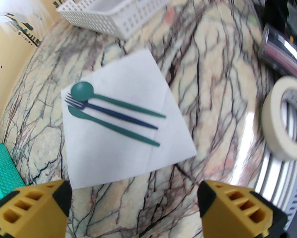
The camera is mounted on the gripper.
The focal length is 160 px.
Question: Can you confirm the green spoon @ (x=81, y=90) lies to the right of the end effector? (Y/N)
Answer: N

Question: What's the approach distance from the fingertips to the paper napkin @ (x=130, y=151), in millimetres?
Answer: Looks like 104 millimetres.

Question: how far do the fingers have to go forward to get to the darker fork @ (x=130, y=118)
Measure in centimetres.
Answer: The darker fork @ (x=130, y=118): 13.6 centimetres.

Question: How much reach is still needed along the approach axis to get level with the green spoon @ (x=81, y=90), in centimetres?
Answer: 19.0 centimetres along the approach axis.

